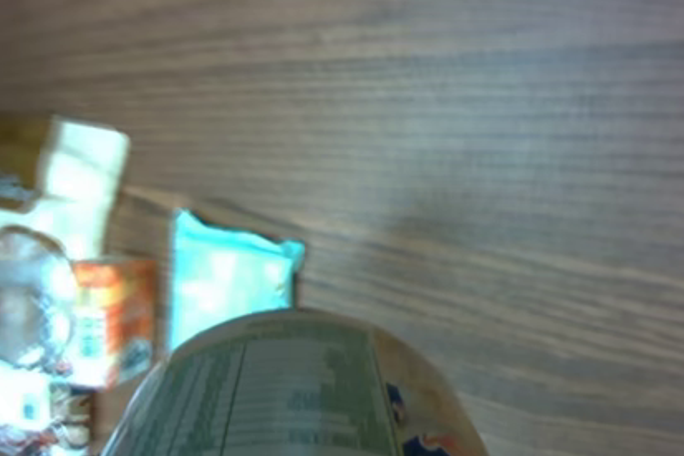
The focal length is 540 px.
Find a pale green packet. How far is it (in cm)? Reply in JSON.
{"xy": [232, 267], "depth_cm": 31.2}
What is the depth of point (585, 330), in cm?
29.6
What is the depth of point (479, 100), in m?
0.29
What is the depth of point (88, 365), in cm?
31.0
